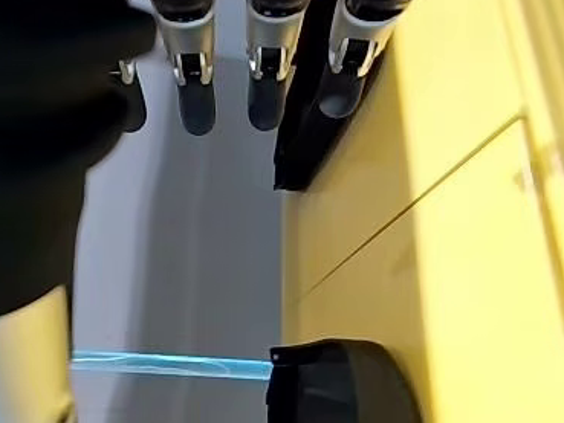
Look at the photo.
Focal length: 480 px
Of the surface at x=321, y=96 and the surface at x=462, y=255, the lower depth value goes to the surface at x=321, y=96.
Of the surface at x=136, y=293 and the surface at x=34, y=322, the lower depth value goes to the surface at x=34, y=322.
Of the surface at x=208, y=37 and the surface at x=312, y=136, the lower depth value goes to the surface at x=208, y=37.
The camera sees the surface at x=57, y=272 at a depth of 65 millimeters.
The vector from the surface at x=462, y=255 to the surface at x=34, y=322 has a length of 224 millimeters.
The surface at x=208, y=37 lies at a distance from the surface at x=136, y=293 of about 729 millimeters.
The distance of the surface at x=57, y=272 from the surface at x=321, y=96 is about 120 millimeters.
